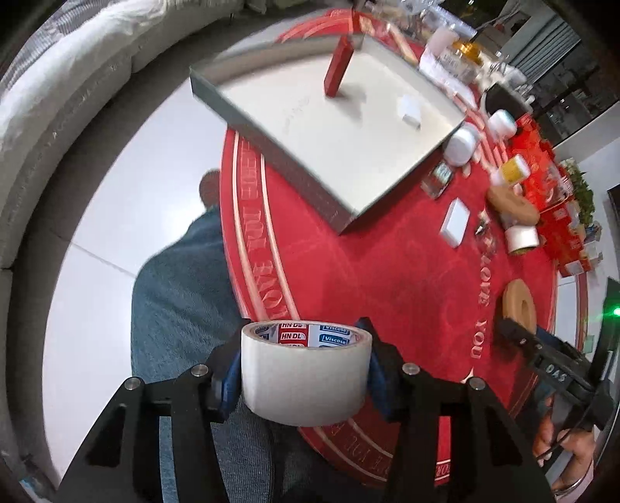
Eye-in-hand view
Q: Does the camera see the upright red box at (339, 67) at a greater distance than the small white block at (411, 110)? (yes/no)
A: no
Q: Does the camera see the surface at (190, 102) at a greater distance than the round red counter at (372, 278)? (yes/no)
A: yes
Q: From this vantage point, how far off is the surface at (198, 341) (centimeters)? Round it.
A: about 14 centimeters
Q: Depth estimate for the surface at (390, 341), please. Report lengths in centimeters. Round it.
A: about 17 centimeters
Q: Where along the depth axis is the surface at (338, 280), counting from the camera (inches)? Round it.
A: about 7 inches
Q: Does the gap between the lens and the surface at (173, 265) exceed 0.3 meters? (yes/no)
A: no
